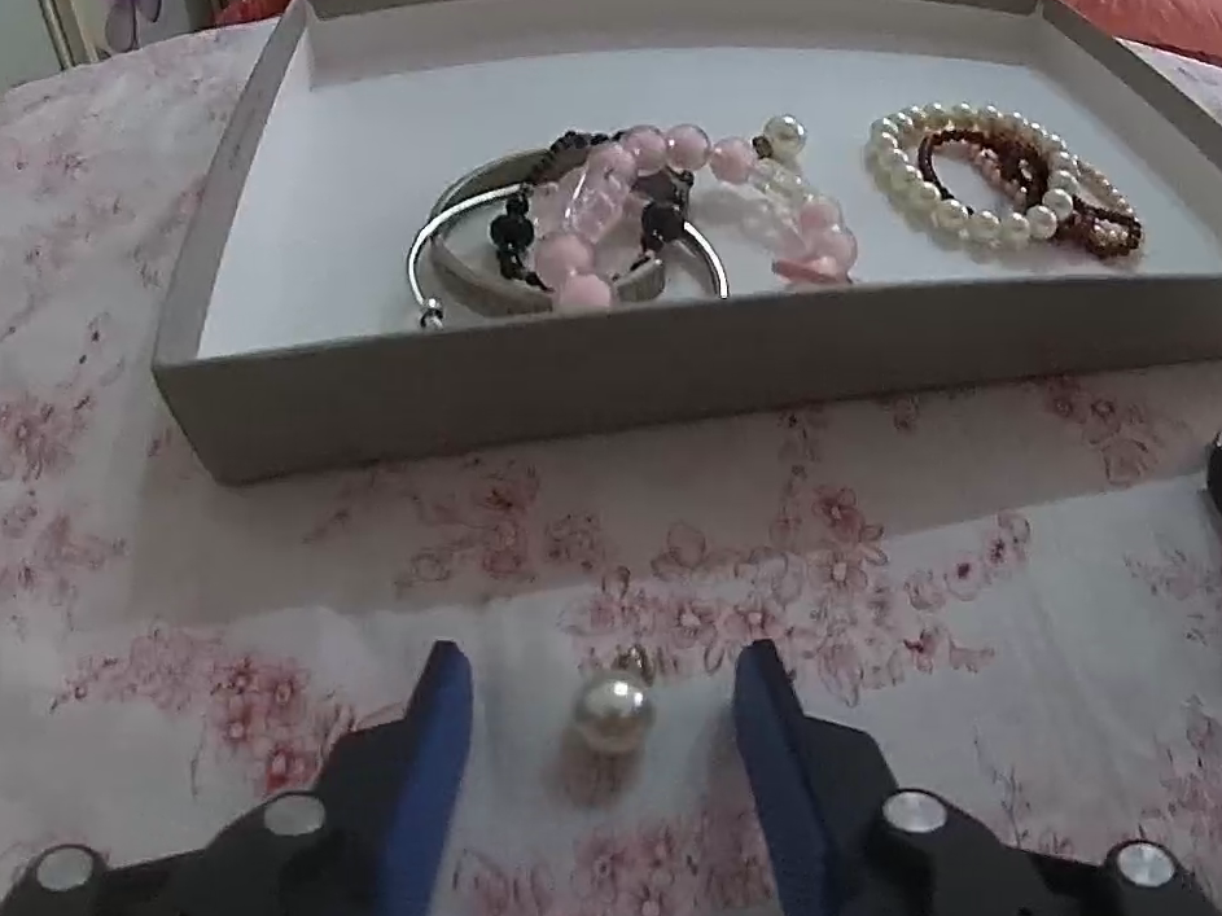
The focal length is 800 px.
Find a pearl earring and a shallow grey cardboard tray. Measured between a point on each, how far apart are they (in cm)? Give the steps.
Pearl earring: at (612, 710), depth ≈ 11.9 cm
Shallow grey cardboard tray: at (490, 382), depth ≈ 13.9 cm
Gap in the image plane ≈ 5.6 cm
Depth gap = 13.9 - 11.9 = 2.0 cm
Straight-line distance = sqrt(gap in the image plane^2 + depth gap^2) = sqrt(5.6^2 + 2.0^2) = 5.9 cm
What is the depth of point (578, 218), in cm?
17.2
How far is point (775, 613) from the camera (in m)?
0.135
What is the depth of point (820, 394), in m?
0.158
